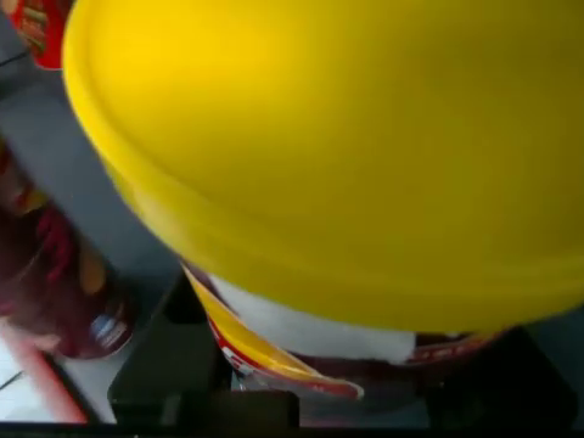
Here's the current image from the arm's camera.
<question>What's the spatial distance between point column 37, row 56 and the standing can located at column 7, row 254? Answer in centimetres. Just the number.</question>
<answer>36.9</answer>
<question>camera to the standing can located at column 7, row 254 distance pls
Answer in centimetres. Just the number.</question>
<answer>15.4</answer>
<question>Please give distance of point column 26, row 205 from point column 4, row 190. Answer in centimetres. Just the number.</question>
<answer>1.4</answer>
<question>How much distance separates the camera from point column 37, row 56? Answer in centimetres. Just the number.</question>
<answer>42.6</answer>
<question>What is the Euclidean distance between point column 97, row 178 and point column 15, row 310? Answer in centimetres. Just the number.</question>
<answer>20.5</answer>
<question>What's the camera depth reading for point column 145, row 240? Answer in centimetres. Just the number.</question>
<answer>32.4</answer>
